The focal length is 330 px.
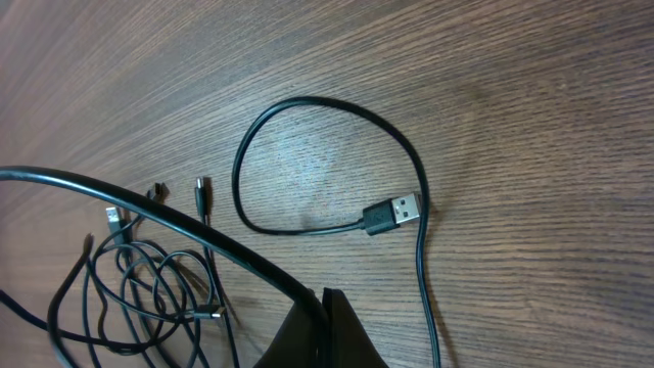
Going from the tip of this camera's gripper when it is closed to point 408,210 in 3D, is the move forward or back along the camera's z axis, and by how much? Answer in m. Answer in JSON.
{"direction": "forward", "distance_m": 0.065}

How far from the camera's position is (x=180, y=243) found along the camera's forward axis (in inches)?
10.56

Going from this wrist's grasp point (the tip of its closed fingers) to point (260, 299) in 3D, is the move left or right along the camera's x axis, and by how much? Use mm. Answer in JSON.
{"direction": "left", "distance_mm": 43}

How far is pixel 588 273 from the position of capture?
12.5cm

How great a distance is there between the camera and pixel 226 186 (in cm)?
23.1

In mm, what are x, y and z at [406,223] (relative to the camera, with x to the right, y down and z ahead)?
(41, 20, 163)

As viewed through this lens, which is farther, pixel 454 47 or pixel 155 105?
pixel 155 105

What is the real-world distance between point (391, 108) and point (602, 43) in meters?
0.081

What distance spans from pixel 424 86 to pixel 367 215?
0.222ft

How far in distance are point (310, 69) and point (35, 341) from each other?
62.3 cm

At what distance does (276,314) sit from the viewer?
8.52 inches

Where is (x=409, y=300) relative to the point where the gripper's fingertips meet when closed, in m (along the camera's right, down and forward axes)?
(0.043, 0.023, 0.070)

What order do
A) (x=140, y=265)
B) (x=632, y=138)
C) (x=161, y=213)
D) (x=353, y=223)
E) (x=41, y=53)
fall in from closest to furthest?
1. (x=161, y=213)
2. (x=632, y=138)
3. (x=353, y=223)
4. (x=140, y=265)
5. (x=41, y=53)

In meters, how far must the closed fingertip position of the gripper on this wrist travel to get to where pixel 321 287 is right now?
0.103

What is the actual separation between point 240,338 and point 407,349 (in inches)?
5.02

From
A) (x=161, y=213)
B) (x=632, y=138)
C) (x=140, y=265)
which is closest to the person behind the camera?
(x=161, y=213)

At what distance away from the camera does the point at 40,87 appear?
15.71 inches

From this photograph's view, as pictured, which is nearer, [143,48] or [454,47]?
[454,47]

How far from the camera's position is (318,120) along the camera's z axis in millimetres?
185

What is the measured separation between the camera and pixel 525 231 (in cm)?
13.5

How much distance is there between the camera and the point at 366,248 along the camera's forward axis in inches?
6.91

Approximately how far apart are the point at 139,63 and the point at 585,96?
303mm

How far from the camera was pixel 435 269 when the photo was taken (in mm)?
157

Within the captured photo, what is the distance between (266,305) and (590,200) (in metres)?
0.185

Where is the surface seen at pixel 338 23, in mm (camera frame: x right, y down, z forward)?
(8, -84, 172)

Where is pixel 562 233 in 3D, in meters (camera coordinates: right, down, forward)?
(0.093, 0.020, 0.128)

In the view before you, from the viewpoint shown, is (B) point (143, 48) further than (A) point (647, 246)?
Yes
